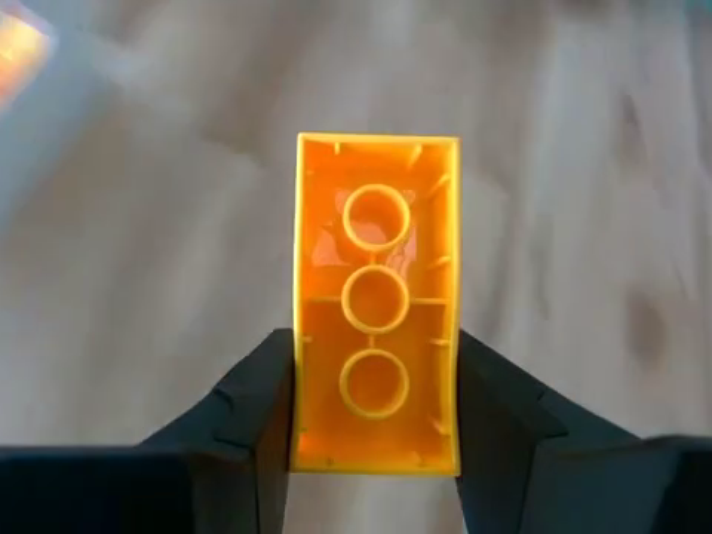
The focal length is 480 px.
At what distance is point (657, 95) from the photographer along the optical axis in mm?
282

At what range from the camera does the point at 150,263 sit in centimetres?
19.9

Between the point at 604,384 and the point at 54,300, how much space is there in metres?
0.229

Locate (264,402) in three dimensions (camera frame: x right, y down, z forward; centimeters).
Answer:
(-1.4, 2.0, 7.0)

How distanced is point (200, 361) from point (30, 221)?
0.101 meters

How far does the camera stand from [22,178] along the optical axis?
0.675 ft

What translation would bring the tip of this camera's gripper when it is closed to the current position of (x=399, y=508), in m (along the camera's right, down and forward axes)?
(0.013, 0.067, 0.064)

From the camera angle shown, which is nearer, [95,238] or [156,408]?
[156,408]

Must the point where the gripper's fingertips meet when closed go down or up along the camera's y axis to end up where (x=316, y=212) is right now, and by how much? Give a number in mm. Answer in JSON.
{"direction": "up", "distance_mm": 31}

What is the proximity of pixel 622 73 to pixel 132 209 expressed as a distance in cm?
27.8

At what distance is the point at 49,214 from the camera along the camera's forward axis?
203 mm

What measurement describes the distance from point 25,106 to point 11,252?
2.88 inches

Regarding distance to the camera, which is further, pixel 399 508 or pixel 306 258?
pixel 399 508

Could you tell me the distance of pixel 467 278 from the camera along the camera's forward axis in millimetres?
217

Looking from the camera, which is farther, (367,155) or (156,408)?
(156,408)

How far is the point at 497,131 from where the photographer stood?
0.255 metres

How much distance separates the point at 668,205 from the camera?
0.249m

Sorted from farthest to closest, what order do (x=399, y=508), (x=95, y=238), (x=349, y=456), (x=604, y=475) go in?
(x=95, y=238) → (x=399, y=508) → (x=349, y=456) → (x=604, y=475)

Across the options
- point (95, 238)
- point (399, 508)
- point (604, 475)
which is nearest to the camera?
point (604, 475)

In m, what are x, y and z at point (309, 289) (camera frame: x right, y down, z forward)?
(-0.009, 0.004, 0.091)

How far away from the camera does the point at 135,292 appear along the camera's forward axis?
0.193 meters

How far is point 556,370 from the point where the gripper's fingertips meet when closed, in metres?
0.126

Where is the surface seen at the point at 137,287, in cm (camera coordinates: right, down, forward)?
(-9.1, 0.8, 19.5)

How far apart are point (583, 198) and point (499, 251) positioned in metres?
0.057

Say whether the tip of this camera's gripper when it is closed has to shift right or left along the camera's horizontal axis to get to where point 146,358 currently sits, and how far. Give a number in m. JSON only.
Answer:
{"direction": "left", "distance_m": 0.085}

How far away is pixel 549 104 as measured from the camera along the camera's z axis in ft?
0.880

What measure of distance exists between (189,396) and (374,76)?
188mm
